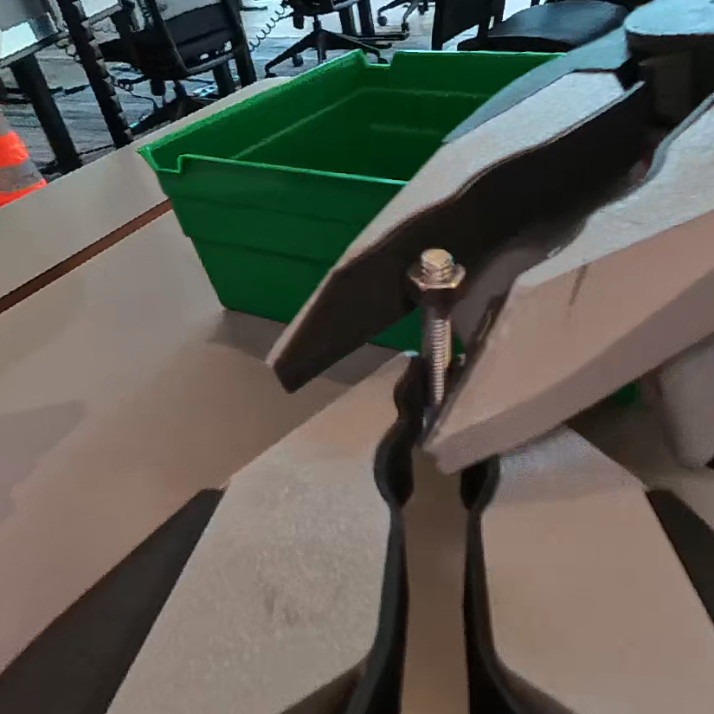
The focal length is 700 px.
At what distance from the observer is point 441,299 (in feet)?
0.378

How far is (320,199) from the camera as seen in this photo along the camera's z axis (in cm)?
34.4

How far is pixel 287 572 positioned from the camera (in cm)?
8.2

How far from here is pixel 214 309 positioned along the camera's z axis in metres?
0.465

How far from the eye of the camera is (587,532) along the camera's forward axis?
3.29 inches

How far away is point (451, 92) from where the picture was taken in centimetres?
50.1

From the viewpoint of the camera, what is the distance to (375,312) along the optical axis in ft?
0.416
